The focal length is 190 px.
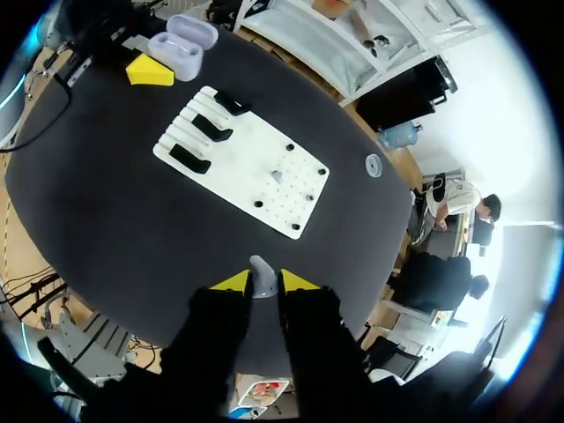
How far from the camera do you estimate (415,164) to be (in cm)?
180.4

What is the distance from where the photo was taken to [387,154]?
5.091ft

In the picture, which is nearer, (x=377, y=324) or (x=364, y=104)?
(x=364, y=104)

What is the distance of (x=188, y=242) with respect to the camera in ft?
0.895

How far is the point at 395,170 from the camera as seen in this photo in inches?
18.96

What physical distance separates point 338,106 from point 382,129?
1.412 meters

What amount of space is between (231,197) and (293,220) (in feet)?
0.391

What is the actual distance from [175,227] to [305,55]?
4.995ft

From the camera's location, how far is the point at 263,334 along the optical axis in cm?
31.7

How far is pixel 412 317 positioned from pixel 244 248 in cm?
249.2

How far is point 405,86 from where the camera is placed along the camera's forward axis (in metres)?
0.900

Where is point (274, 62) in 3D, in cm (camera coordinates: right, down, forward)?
(0.7, -33.1, 33.7)

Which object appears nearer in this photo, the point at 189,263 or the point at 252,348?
the point at 189,263

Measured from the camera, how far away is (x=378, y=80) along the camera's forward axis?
0.919 metres

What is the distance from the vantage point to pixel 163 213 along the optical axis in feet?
0.848

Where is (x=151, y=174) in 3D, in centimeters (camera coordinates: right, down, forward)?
(-19.1, -4.9, 25.0)

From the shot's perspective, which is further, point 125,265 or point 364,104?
point 364,104
